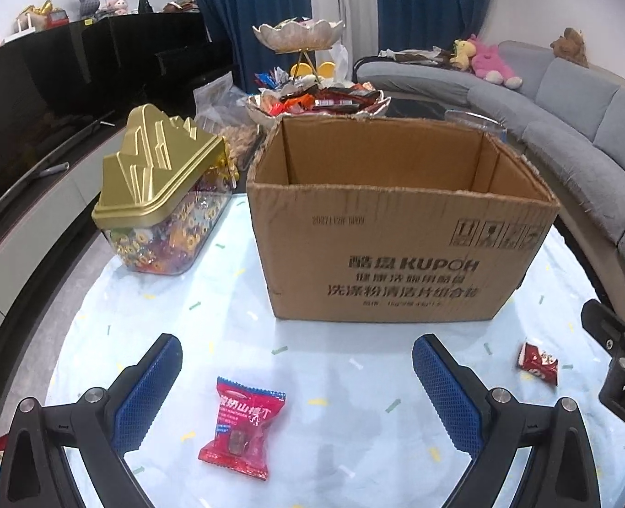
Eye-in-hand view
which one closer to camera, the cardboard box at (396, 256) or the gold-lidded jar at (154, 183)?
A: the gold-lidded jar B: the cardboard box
B
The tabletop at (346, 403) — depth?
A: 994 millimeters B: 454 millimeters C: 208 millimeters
C
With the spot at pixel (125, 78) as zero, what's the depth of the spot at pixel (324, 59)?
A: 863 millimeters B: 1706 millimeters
A
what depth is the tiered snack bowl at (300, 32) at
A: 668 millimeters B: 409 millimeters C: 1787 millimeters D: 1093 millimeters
B
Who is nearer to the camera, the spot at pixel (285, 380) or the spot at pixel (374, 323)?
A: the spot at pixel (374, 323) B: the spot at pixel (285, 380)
B
